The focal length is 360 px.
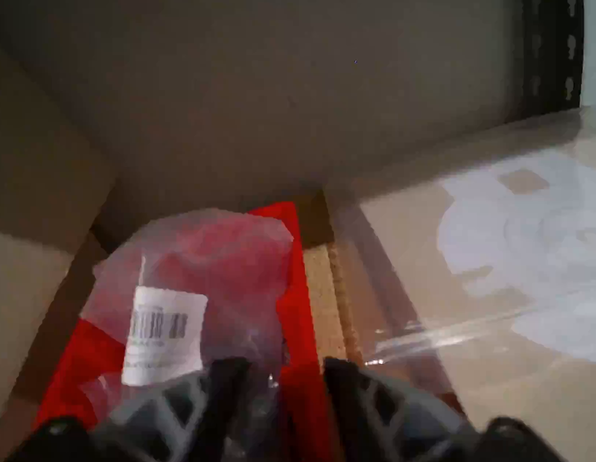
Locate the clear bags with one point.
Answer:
[193, 294]

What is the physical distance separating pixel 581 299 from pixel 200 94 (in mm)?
288

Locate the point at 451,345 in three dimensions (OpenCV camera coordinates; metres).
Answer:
(0.056, 0.041, 0.123)

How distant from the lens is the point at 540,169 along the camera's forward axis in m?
0.20

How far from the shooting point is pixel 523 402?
0.10 m

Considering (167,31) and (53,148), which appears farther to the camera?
(167,31)

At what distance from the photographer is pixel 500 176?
202 millimetres

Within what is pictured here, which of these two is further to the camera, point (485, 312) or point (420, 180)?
point (420, 180)

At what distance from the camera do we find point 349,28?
284 millimetres

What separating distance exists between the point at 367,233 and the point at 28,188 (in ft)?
0.61

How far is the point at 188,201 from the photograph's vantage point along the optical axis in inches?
13.48

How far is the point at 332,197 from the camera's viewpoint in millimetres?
230

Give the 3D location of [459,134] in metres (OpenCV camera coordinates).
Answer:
(0.158, -0.096, 0.347)

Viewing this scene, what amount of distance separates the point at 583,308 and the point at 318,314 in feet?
0.43

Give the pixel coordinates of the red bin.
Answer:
[309,327]

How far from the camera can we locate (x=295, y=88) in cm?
30.4

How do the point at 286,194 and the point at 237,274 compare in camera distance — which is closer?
the point at 237,274

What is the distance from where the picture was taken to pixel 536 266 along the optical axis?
0.14 metres

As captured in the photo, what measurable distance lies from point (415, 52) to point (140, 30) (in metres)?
0.22

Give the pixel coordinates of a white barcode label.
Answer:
[166, 333]
